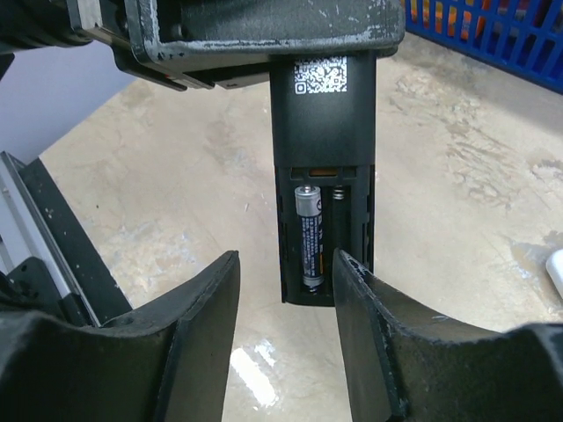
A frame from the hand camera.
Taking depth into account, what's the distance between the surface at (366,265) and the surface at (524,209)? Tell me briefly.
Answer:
It comes to 21.3 centimetres.
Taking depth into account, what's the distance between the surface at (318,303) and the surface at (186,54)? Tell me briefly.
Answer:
It comes to 10.3 centimetres.
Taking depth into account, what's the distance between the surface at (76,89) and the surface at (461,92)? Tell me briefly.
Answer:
It comes to 48.1 centimetres.
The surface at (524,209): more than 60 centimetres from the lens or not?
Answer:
No.
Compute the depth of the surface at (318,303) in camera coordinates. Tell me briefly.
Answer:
Roughly 14.2 centimetres from the viewpoint.
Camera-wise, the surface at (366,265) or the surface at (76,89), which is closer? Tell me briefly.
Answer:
That's the surface at (366,265).
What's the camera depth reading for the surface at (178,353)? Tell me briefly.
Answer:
The camera is 6.8 centimetres from the surface at (178,353).
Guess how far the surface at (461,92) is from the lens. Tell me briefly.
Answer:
Its depth is about 34.1 centimetres.
